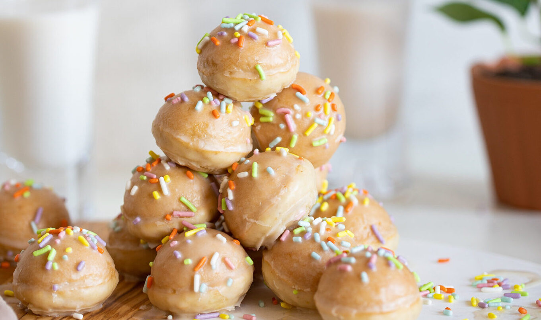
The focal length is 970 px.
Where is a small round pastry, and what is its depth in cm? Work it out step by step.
Position in the image: (199, 273)
Opposite edges: (145, 285), (252, 262)
Size in the image = √((252 − 145)² + (285 − 262)²) = 109 px
Real size ≈ 4.0 cm
Distance from the camera = focal length × real size ÷ size in the image = 970 × 4.0 ÷ 109 = 35.6 cm
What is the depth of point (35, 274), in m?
0.350
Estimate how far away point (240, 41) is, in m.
0.362
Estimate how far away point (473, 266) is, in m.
0.412
